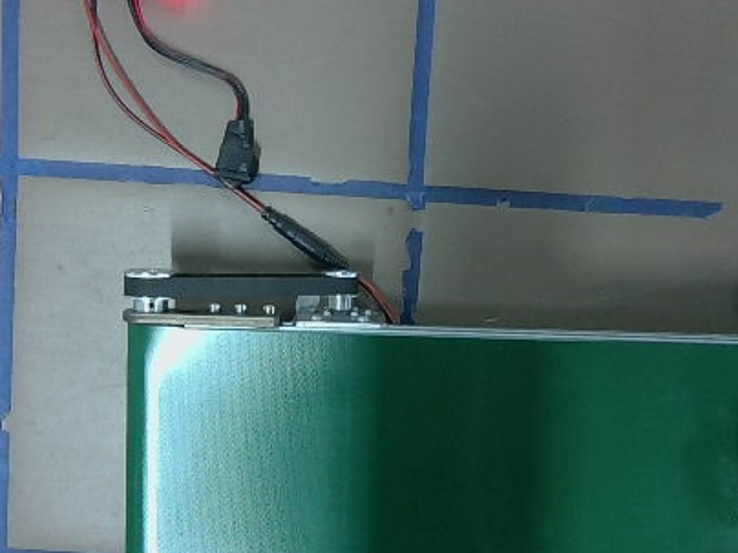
**Estimate how far from the lens the spot at pixel (46, 459) is.**
51.5 cm

**Estimate depth: the spot at pixel (247, 247).**
50.5 cm

**what's the real distance the spot at pixel (490, 409) to the spot at pixel (46, 459)**
27.3 cm

**How far does the spot at pixel (231, 238) lie from the point of view of this shot?**
50.4 cm

**Quick one: depth of the spot at pixel (565, 95)?**
50.1 cm

**Along the viewing direction, how far away is the spot at pixel (490, 409)?**
44.3 cm

